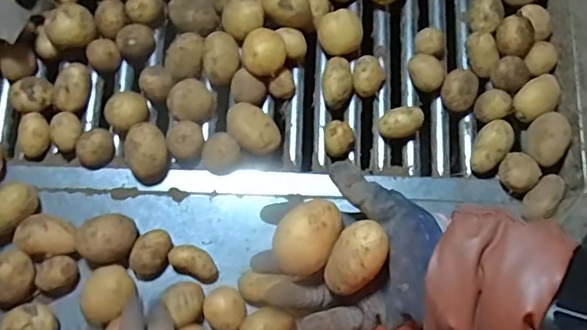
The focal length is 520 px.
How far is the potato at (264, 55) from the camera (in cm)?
53.0
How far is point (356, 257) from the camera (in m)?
0.369
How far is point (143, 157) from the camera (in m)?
0.503
